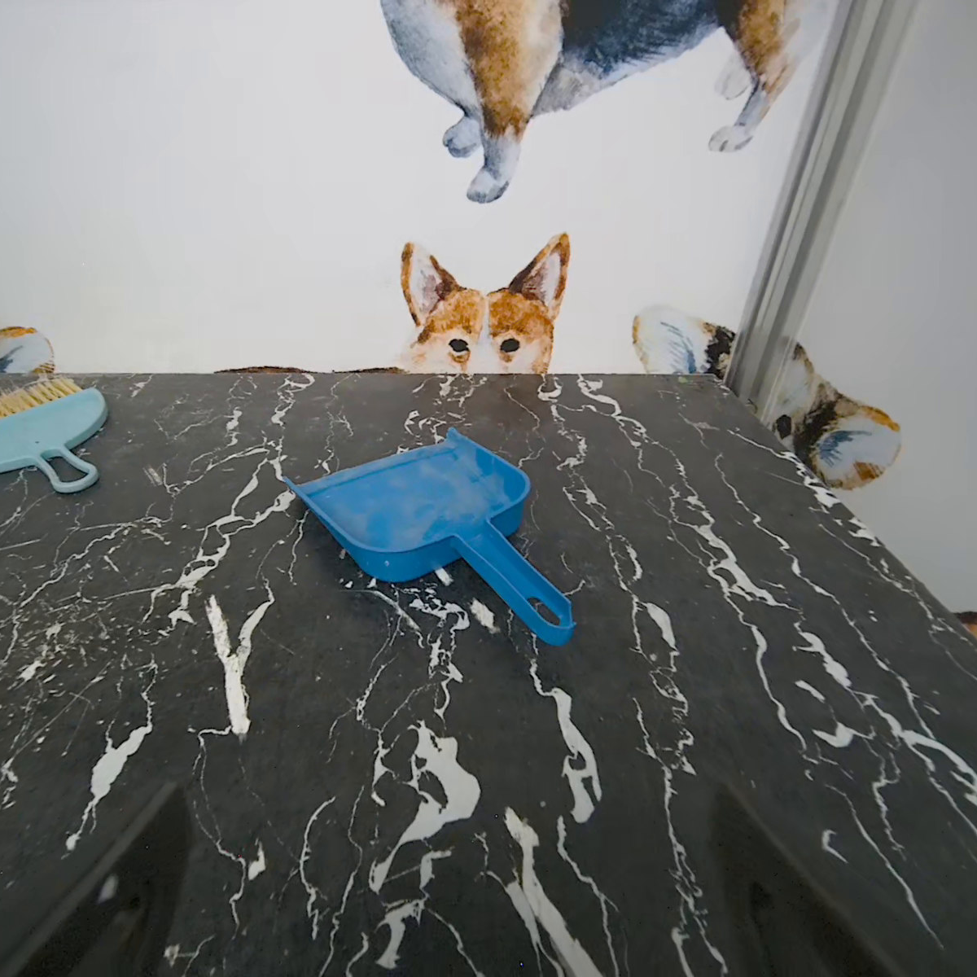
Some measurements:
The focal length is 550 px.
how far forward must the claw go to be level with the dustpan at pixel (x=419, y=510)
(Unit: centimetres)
Roughly 22.4 centimetres.
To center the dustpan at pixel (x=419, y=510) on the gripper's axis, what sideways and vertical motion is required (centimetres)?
It's 2.0 centimetres left and 6.6 centimetres down.
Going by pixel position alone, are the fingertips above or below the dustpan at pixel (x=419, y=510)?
In the image, the fingertips are below the dustpan at pixel (x=419, y=510).
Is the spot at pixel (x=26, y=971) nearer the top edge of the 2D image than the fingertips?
No.
